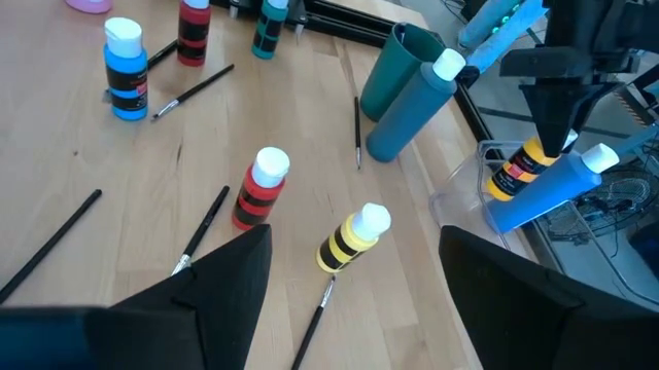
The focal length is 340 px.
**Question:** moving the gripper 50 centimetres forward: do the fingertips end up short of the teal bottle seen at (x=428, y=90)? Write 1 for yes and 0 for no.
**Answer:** 0

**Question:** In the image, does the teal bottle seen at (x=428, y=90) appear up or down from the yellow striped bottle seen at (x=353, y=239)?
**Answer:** up

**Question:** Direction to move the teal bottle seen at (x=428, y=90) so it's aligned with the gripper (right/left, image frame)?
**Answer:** left

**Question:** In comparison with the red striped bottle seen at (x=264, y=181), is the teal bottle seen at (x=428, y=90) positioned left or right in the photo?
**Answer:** right

